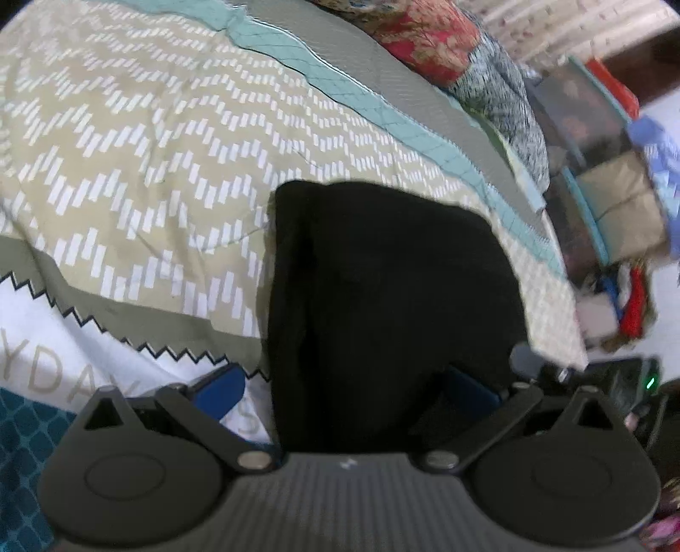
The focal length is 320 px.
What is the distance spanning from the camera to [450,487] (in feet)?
0.167

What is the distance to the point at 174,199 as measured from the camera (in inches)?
5.65

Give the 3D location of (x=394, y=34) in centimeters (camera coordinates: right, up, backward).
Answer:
(8.7, 49.4, -45.1)

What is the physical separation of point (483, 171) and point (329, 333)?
54.6 cm

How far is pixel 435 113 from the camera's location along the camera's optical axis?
1.613ft

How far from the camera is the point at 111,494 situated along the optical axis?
0.131ft

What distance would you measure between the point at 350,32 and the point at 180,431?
23.28 inches

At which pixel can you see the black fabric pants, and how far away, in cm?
(382, 289), 15.5 cm

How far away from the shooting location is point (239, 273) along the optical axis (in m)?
0.159

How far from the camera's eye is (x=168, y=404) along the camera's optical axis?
3.15 inches

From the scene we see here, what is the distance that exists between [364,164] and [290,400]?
22.9cm

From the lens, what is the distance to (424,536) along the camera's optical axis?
0.040 metres

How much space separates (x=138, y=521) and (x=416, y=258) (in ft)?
0.551

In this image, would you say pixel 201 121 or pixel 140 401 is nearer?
pixel 140 401

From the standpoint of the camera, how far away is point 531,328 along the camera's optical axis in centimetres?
40.8

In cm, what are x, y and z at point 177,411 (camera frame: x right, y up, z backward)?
(-4.9, -3.3, -7.7)

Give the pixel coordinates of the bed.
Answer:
(148, 148)

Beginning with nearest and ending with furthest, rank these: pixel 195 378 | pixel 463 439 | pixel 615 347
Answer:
pixel 463 439, pixel 195 378, pixel 615 347

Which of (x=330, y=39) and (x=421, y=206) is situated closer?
(x=421, y=206)
